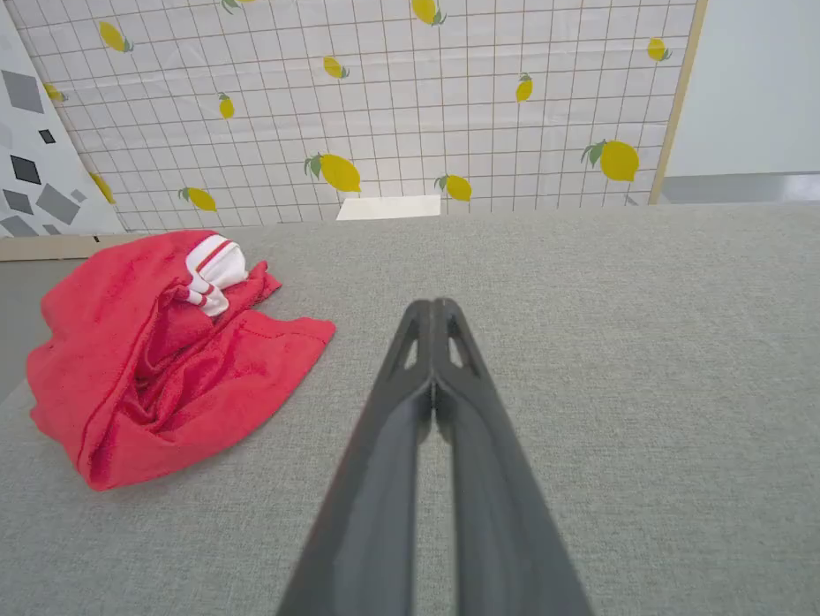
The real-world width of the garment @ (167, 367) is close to 18 centimetres.
